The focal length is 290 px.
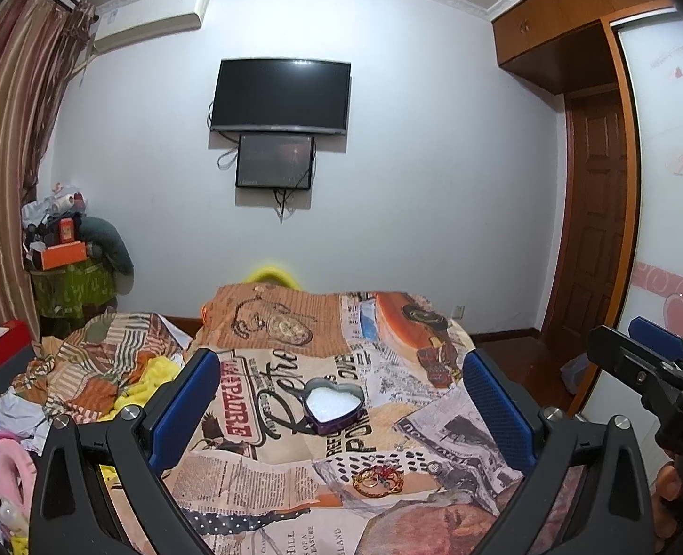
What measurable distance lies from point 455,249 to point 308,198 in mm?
954

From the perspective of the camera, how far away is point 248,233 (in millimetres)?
1504

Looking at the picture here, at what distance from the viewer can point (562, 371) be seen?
1349 millimetres

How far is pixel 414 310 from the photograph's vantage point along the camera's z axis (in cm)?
92.4

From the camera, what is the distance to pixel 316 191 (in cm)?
150.2

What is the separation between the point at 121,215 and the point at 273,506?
1764mm

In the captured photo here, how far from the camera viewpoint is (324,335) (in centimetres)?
81.0

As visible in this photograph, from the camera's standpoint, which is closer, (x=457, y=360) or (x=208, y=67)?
(x=457, y=360)

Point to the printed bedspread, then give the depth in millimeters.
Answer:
(265, 479), 292 millimeters

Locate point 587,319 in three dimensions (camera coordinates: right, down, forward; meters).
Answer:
(1.730, 0.311, 1.478)

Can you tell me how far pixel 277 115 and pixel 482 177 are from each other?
128.3 centimetres

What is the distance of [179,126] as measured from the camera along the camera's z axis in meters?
1.28

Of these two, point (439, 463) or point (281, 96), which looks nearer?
point (439, 463)

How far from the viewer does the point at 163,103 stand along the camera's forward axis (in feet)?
3.99

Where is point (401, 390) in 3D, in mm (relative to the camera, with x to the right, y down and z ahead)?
(107, 203, 484)

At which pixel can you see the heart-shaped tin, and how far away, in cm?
(334, 405), 43.2 cm

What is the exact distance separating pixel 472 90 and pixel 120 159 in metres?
2.26

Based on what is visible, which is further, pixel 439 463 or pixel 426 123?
pixel 426 123

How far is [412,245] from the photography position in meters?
1.67
